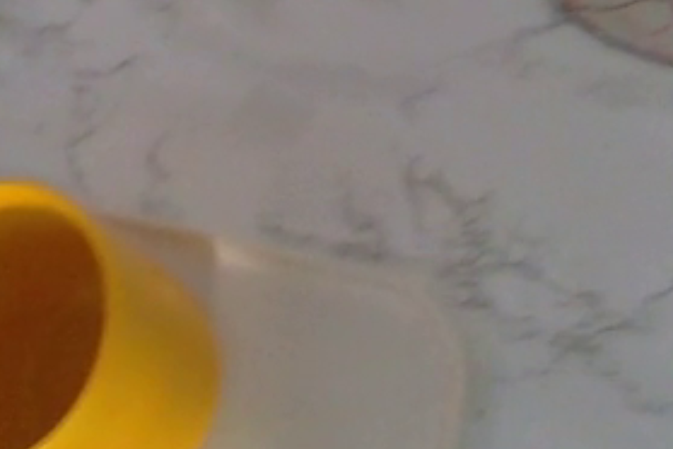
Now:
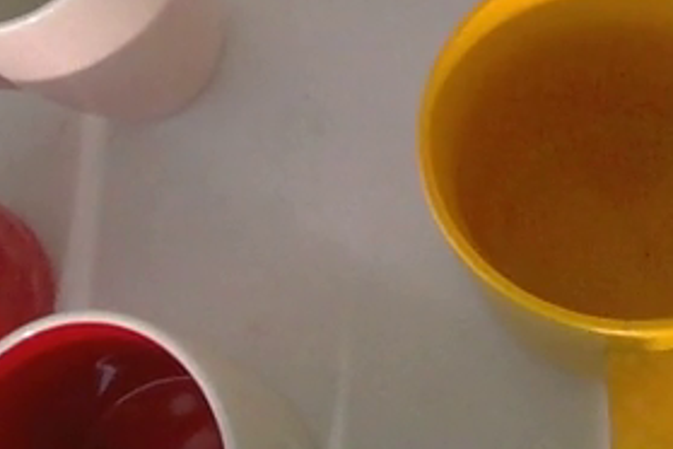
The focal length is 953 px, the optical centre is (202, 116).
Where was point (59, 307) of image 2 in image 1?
out of view
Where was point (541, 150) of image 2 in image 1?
[55, 322]
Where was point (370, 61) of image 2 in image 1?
out of view
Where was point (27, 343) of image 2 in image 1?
out of view
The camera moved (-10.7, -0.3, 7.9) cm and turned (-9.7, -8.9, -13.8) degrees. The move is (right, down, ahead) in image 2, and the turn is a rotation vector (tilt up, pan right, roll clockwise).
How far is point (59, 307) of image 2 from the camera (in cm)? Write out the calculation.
Match in image 1: out of view, so can't triangulate
Depth by eye ≈ 32.7 cm
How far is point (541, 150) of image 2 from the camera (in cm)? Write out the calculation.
Match in image 1: (55, 322)
Lens distortion: small
Without the rotation = (55, 322) rotated by (9.7, 8.9, 13.8) degrees = (180, 135)
Shift in x = 180 − 541 = -361 px
Pixels from centre = 180 − 202 = -22 px
Depth = (focal length × move right − pixels from centre × move ahead) / shift = (953 × (-10.7) − (-22) × 7.9) / (-361) = (-10197.1 − (-173.8)) / (-361) = -10023.3 / (-361) = 27.8 cm
